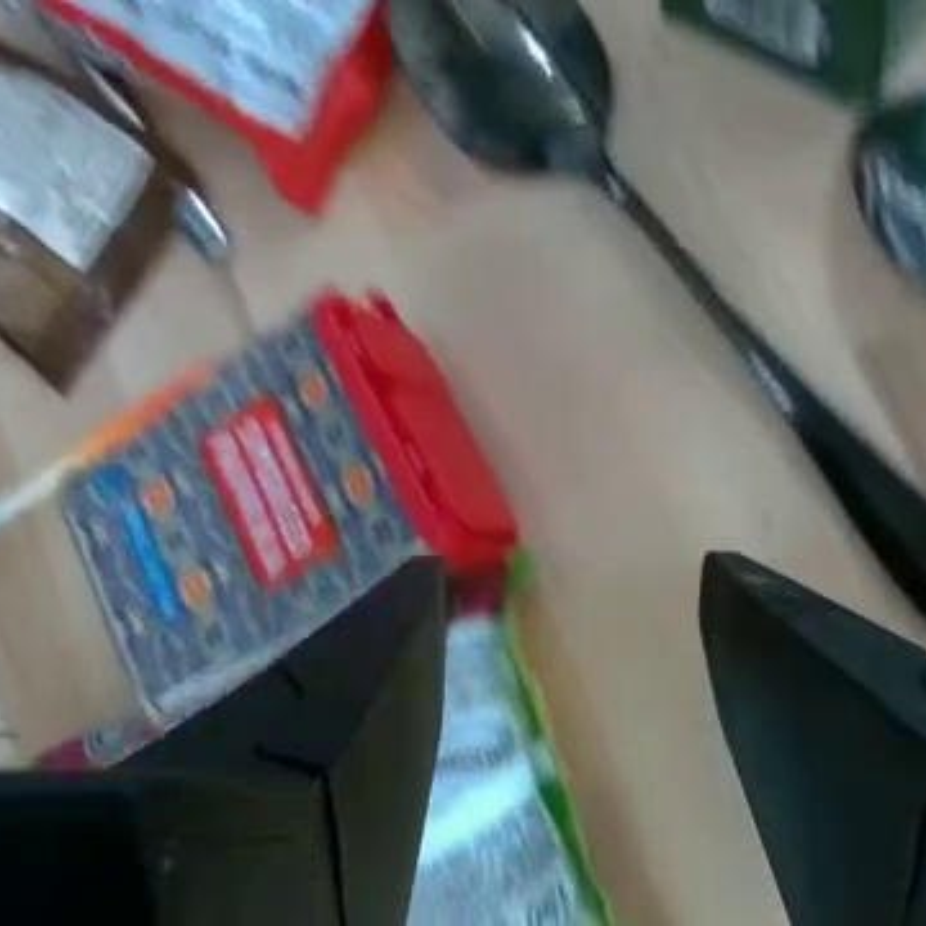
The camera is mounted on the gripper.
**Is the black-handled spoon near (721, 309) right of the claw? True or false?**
True.

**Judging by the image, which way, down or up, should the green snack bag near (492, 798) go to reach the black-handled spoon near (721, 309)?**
Up.

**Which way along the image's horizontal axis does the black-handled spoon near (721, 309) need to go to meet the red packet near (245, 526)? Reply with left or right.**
Left.

